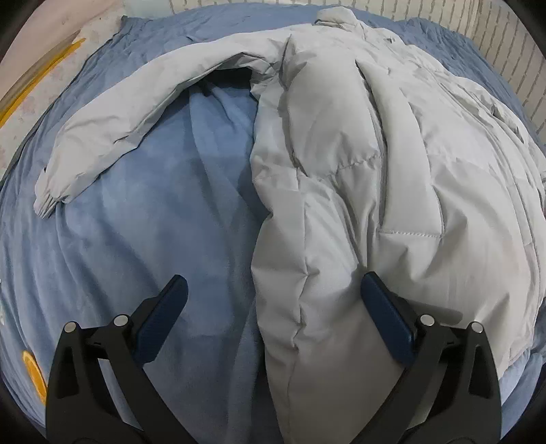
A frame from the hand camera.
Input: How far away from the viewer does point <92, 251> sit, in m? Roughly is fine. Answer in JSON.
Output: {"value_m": 0.14}
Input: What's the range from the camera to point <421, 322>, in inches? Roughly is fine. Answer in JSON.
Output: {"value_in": 2}
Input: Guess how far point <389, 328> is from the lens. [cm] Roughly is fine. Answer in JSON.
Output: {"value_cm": 7}
